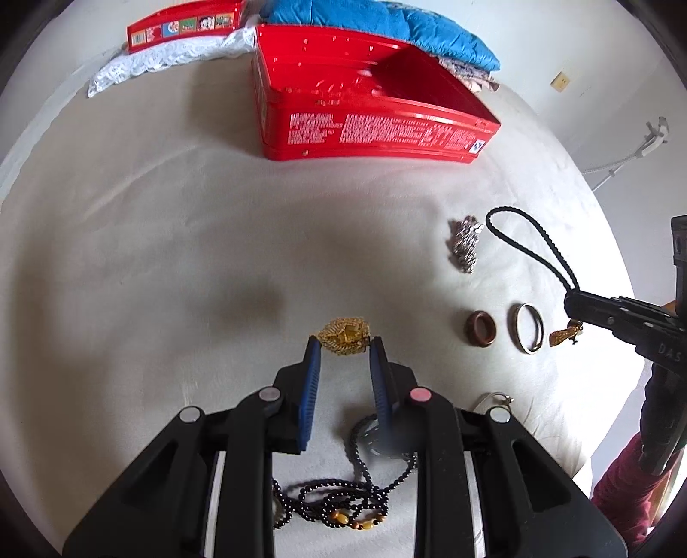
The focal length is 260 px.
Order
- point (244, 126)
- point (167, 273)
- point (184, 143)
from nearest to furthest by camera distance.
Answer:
point (167, 273), point (184, 143), point (244, 126)

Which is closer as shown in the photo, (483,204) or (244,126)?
(244,126)

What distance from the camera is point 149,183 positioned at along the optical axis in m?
0.162

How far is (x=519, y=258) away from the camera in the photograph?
0.232 m

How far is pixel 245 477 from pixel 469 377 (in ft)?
0.561

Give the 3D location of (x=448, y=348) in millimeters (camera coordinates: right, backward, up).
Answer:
(74, -174, -47)

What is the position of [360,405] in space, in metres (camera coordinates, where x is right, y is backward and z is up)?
(0.009, -0.146, -0.074)

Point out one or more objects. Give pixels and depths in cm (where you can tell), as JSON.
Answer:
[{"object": "black bead necklace", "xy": [343, 506]}, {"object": "gold brooch", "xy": [345, 335], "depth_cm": 12.8}, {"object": "silver bangle", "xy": [527, 328]}, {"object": "open red tin box", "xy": [369, 115], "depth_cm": 17.9}, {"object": "gold pendant", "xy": [563, 336], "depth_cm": 14.6}, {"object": "silver chain", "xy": [464, 244]}]

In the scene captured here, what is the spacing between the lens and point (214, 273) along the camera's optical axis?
0.153 meters

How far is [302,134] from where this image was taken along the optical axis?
0.588 feet

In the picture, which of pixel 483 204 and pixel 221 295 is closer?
pixel 221 295

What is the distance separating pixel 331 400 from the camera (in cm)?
14.4

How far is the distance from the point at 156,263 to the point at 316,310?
0.114 m

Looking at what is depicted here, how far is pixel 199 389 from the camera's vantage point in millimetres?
126

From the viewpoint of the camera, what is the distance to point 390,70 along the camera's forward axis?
320mm

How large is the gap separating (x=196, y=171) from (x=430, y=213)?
202 mm

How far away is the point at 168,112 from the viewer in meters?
0.195

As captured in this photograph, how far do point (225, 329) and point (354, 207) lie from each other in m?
0.128
